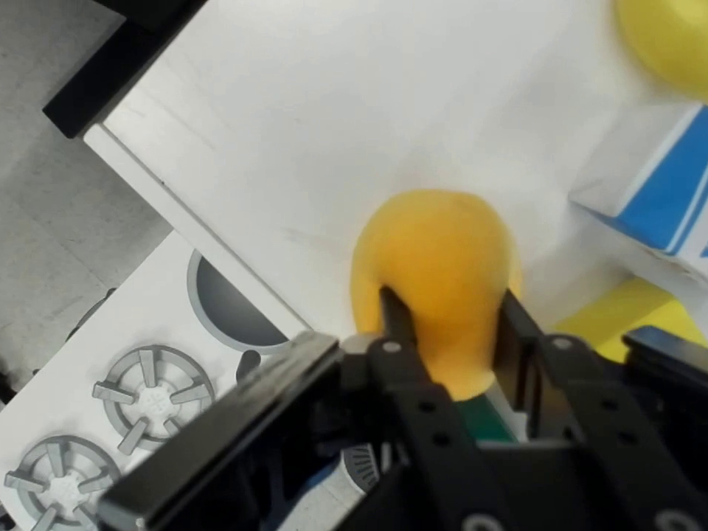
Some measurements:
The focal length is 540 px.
(1) Find the depth of the spot at <597, 403>. Tell me briefly.
Solution: About 10.1 centimeters.
(2) Pick the nearer of the spot at <304, 220> and the spot at <529, 470>. Tell me briefly.
Solution: The spot at <529, 470>.
(3) Guess how far the spot at <40, 500> is from the lens. Tell me briefly.
Solution: Maybe 68.1 centimeters.
(4) Is the spot at <41, 137> farther from the camera than the spot at <328, 274>, or is it the other way around? Answer in a sentence.
Solution: The spot at <41, 137>, it's more distant.
(5) If I drew a straight line from the spot at <541, 117> to the spot at <529, 470>, how long would it be? Tell me briefly.
Solution: Around 14.0 centimeters.
(6) Estimate the camera's range to the spot at <541, 117>. Tell me briefly.
Solution: Maybe 19.3 centimeters.
